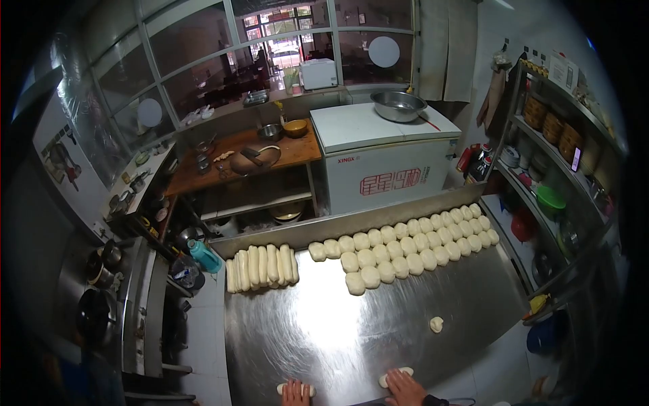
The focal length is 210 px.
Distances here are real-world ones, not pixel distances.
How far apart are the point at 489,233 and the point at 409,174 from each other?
2.929 feet

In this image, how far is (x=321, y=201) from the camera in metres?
1.92

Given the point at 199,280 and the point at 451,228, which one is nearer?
the point at 451,228

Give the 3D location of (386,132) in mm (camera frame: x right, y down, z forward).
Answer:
(450, -493, 1239)

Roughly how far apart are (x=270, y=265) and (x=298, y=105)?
130.6 centimetres

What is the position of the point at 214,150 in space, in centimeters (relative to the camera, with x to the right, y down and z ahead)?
(-81.5, -45.4, 146.0)

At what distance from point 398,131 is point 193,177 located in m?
1.51

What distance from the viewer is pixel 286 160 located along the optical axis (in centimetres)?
126.8

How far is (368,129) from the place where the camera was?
1258mm

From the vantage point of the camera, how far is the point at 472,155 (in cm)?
189.9

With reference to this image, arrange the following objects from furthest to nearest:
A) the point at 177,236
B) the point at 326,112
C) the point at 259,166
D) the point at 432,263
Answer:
the point at 177,236 → the point at 326,112 → the point at 259,166 → the point at 432,263

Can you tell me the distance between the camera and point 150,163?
137.1 cm

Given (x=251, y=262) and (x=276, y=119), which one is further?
(x=276, y=119)

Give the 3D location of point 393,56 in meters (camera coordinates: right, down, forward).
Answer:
(0.641, -1.288, 1.330)

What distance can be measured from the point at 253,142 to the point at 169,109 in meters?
0.92

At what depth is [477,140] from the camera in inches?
73.71

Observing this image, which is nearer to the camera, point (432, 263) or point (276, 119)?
point (432, 263)

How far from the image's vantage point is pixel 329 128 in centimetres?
126.5

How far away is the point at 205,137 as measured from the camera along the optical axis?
1.52 metres

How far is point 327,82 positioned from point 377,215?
1247 mm

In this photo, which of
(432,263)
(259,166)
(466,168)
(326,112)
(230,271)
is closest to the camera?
(432,263)

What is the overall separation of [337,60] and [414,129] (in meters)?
0.80

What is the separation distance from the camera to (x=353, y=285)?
24.78 inches
